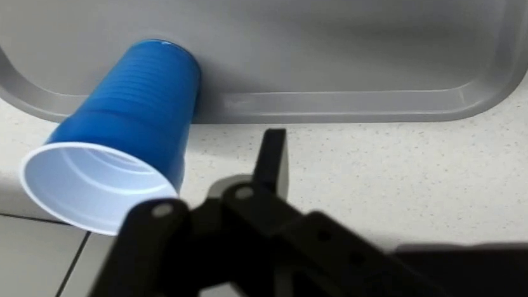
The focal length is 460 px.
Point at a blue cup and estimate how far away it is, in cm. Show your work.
Location: (105, 166)
Endpoints: (60, 218), (199, 73)
Size in pixels = sqrt((199 - 60)^2 + (218 - 73)^2) = 201 px
Real size ≈ 13.4 cm
Depth = focal length * real size / size in pixels = 460 * 13.4 / 201 = 30.7 cm
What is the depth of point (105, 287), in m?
0.08
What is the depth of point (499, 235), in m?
0.50
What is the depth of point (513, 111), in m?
0.38
